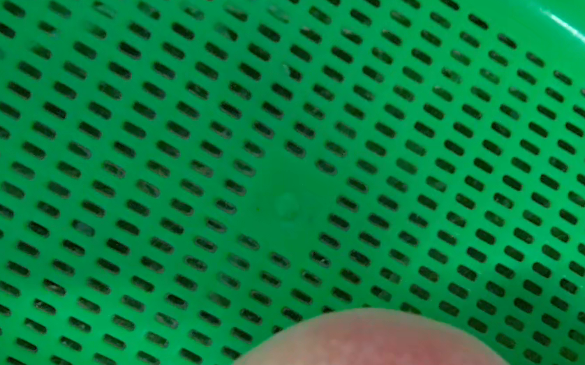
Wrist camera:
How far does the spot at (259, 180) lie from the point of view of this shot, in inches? From the lens, the spot at (259, 180) is about 6.2 inches away.
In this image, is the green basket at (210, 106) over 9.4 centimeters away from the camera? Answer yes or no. Yes.
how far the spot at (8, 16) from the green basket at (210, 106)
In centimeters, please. Going straight from the spot at (8, 16) to the green basket at (210, 106) covers 6.4 centimeters.
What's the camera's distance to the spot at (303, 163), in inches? The distance between the lens and the spot at (303, 163) is 6.2 inches.
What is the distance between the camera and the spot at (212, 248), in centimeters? From where the picture was taken, the spot at (212, 248) is about 16.2 centimeters away.
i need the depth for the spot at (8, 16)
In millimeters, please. Relative to the camera, the spot at (8, 16) sits at a depth of 165 millimeters.
